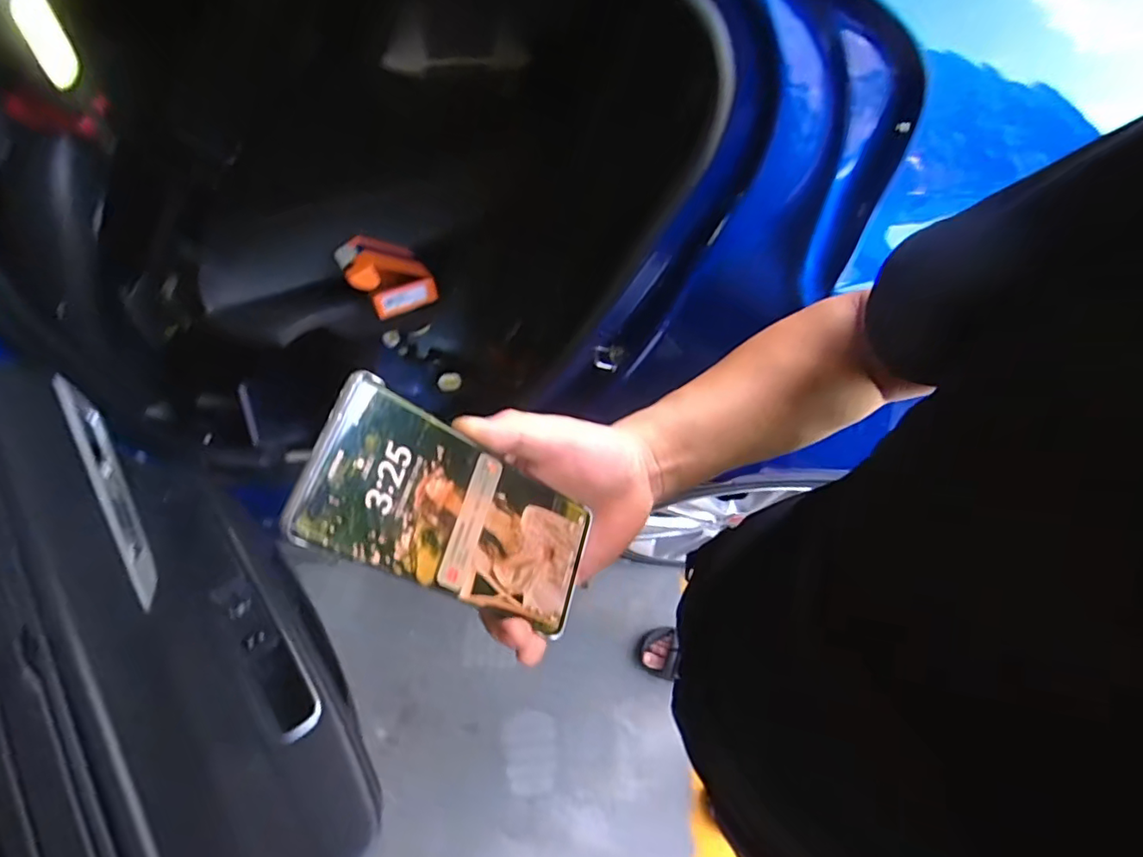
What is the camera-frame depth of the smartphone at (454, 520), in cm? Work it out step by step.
Edge pixels: (312, 449), (583, 549)
Real span across the view: about 14.4 cm
Span in the image = sqrt((583 - 312)^2 + (549 - 449)^2) = 289 px
Focal length: about 580 px
Depth = focal length * real span / span in the image = 580 * 14.4 / 289 = 28.9 cm
